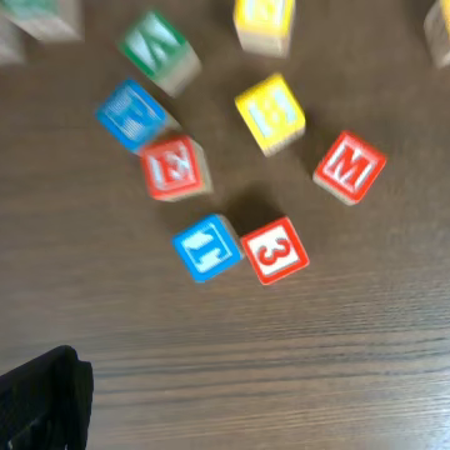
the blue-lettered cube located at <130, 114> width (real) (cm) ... 3
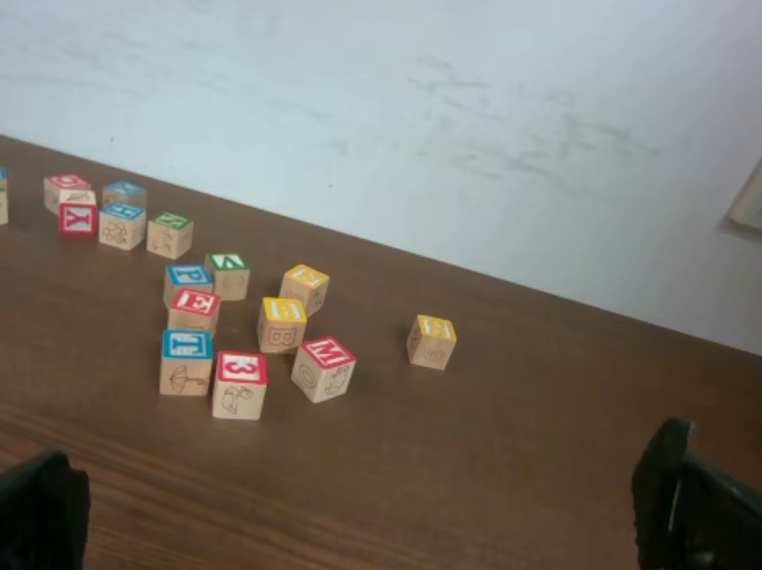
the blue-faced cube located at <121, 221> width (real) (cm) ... 4
